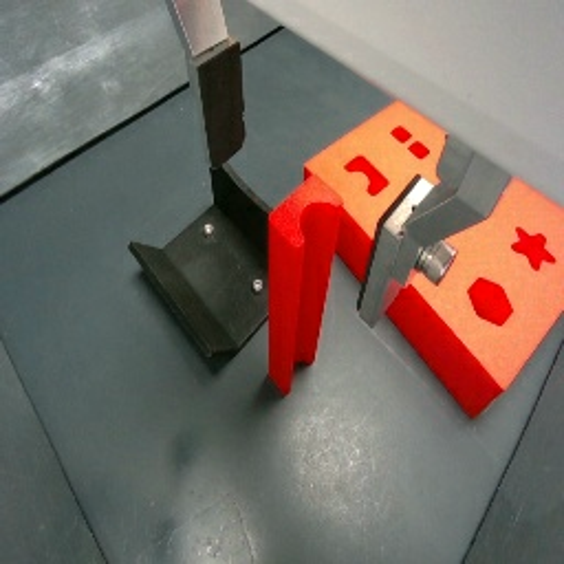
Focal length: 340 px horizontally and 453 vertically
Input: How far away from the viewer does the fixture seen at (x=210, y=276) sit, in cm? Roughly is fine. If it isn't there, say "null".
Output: 34
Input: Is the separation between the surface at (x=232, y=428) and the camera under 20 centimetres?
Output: nope
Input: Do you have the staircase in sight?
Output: nope
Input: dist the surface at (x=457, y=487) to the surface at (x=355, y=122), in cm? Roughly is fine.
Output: 35
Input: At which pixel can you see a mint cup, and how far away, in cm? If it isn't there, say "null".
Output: null
